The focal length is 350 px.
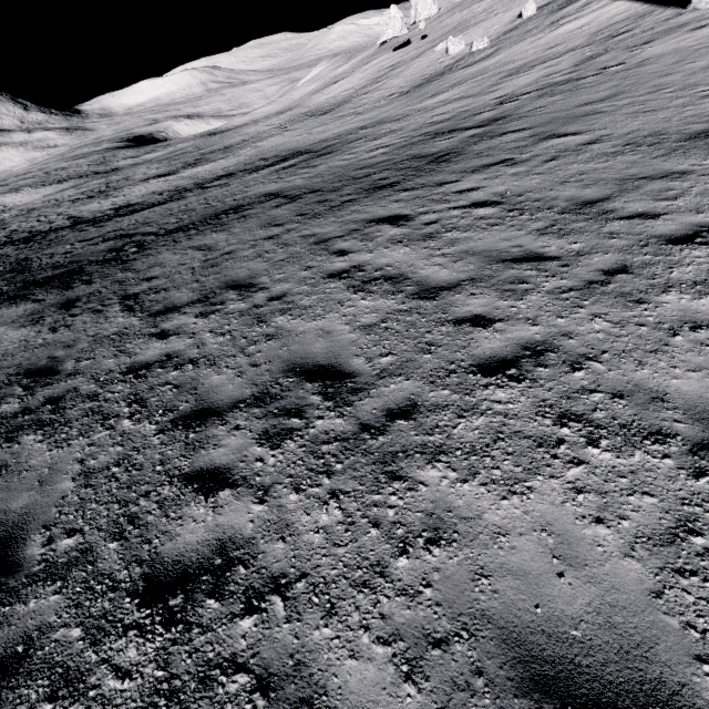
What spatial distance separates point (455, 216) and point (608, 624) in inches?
308

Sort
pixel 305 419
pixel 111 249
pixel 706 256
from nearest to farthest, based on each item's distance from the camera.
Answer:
pixel 305 419, pixel 706 256, pixel 111 249

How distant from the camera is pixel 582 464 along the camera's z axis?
10.8ft

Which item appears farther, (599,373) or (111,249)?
(111,249)

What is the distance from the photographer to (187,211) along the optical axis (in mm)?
17953

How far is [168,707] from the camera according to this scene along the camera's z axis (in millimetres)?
2506

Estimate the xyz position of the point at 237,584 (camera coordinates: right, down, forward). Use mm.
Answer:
(-1006, 1980, 3053)

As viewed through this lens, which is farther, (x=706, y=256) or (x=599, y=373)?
(x=706, y=256)

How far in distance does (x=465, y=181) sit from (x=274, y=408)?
8.73m

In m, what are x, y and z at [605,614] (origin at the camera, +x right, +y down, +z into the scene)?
(1.74, 1.80, 2.46)

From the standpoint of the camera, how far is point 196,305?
25.4ft

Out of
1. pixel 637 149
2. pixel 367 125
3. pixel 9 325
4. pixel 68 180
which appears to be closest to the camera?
pixel 637 149

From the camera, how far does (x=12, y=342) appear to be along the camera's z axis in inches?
330

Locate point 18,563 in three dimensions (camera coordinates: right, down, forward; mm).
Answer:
(-3434, 2133, 3621)

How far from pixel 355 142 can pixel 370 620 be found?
2329cm

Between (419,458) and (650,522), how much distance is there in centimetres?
190

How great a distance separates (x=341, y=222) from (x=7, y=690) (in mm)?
9896

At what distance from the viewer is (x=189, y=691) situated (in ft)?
8.38

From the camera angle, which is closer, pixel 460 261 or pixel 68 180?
pixel 460 261

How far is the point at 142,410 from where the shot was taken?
5.23 metres

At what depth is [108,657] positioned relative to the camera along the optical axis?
280cm

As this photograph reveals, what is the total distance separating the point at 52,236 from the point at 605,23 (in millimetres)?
36212

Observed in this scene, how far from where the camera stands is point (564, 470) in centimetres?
327
